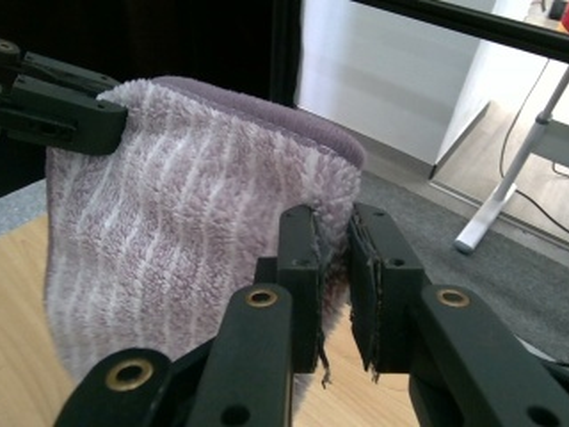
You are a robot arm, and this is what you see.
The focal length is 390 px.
From the viewpoint of this shot, is the towel at (189, 221) under 30 centimeters away? (Y/N)
Y

how far is the surface at (564, 280) from the surface at (557, 235) in real life
22.7 centimeters

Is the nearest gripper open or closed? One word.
Closed

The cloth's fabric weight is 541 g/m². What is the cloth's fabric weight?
The cloth's fabric weight is 541 g/m².

The surface at (91, 177) and the surface at (557, 235): how much farther off is the second one?
128.2 centimeters

Along the viewing direction, how far away is the surface at (22, 22)?
104.9 centimeters

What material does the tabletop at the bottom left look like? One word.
Wood

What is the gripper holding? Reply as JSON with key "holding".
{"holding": "towel"}

